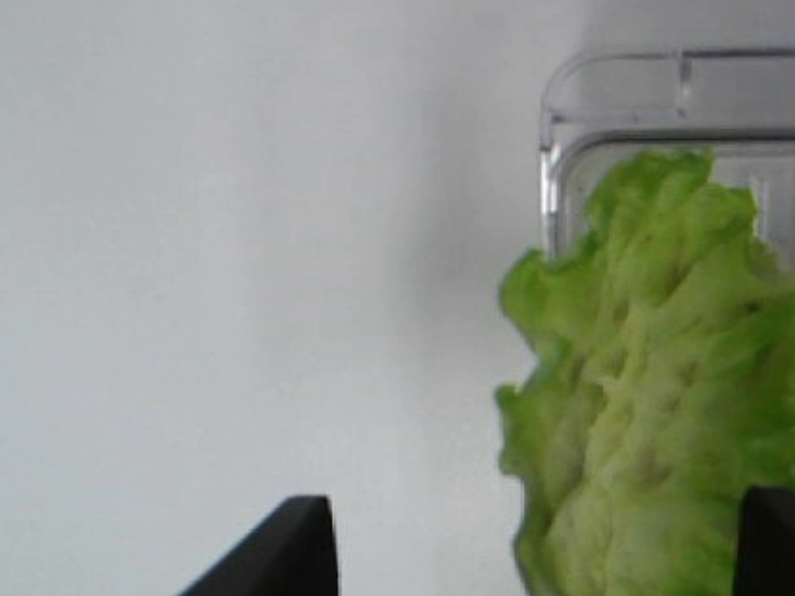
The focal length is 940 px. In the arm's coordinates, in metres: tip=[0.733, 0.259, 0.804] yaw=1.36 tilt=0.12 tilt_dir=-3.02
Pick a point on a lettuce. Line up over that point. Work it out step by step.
Lettuce: at (674, 395)
Where the gripper would land: (531, 559)
Error right in the image ~ 0.025 m
Error up in the image ~ 0.003 m
Image right, in the arm's axes = (cos(yaw), sin(yaw)) = (cos(1.36), sin(1.36)) = (0.209, 0.978)
Image up, in the arm's axes = (-sin(yaw), cos(yaw)) = (-0.978, 0.209)
Move = error right * image right + error up * image up = 0.025 * (0.209, 0.978) + 0.003 * (-0.978, 0.209) = (0.002, 0.025) m
Goal = tip + move = (0.733, 0.259) + (0.002, 0.025) = (0.735, 0.284) m
Distance to move = sqrt(0.002**2 + 0.025**2) = 0.025 m
Lined up to begin with (within 0.02 m)? 0.025 >= 0.02, so no
